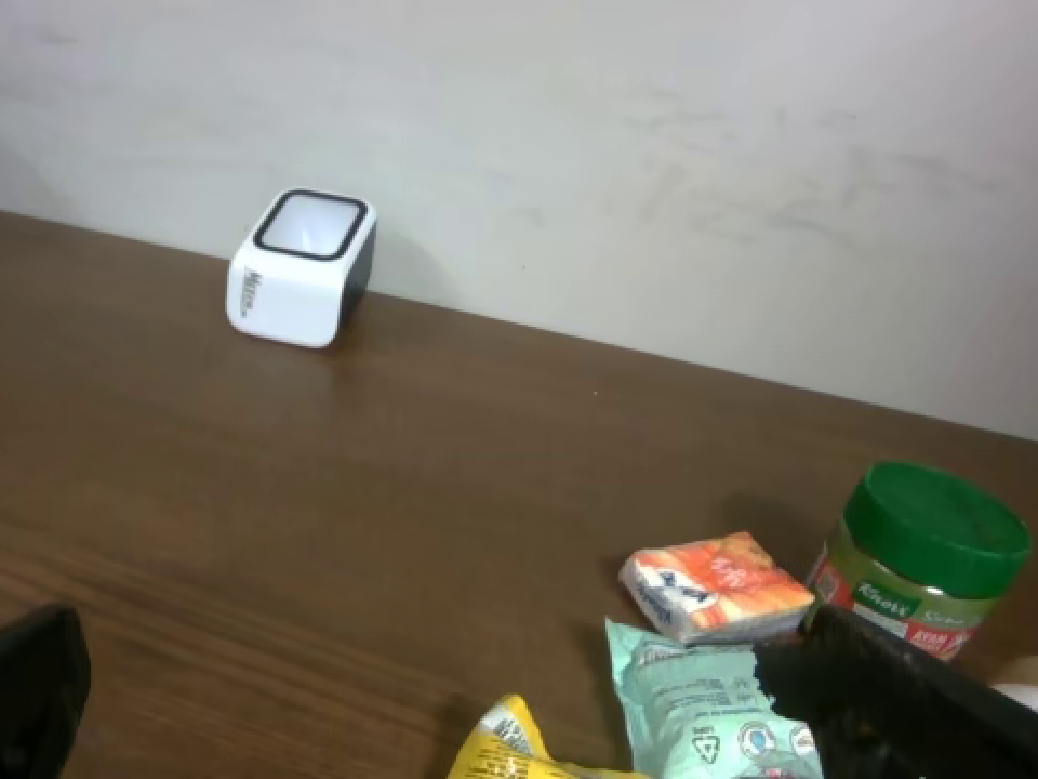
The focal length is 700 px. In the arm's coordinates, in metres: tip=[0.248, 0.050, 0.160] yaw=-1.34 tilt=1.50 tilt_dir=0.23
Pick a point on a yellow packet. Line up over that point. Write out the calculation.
Yellow packet: at (507, 734)
Going straight down, the gripper lands: below the image
Offset right in the image ≈ 0.041 m
Offset up in the image ≈ 0.085 m
Image right, in the arm's axes = (cos(yaw), sin(yaw)) = (cos(-1.34), sin(-1.34)) = (0.229, -0.973)
Image up, in the arm's axes = (-sin(yaw), cos(yaw)) = (0.973, 0.229)
Move = offset right × image right + offset up × image up = 0.041 × (0.229, -0.973) + 0.085 × (0.973, 0.229) = (0.092, -0.020) m
Target = tip + move = (0.248, 0.050) + (0.092, -0.020) = (0.340, 0.030) m
Length of the move = √(0.092² + (-0.020)²) = 0.094 m
Already lined up (within 0.02 m)? 0.094 ≥ 0.02, so no
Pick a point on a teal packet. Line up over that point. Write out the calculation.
Teal packet: at (708, 732)
Going straight down, the gripper lands: below the image
Offset right in the image ≈ 0.113 m
Offset up in the image ≈ 0.092 m
Image right, in the arm's axes = (cos(yaw), sin(yaw)) = (cos(-1.34), sin(-1.34)) = (0.229, -0.973)
Image up, in the arm's axes = (-sin(yaw), cos(yaw)) = (0.973, 0.229)
Move = offset right × image right + offset up × image up = 0.113 × (0.229, -0.973) + 0.092 × (0.973, 0.229) = (0.115, -0.089) m
Target = tip + move = (0.248, 0.050) + (0.115, -0.089) = (0.363, -0.039) m
Length of the move = √(0.115² + (-0.089)²) = 0.145 m
Already lined up (within 0.02 m)? 0.145 ≥ 0.02, so no
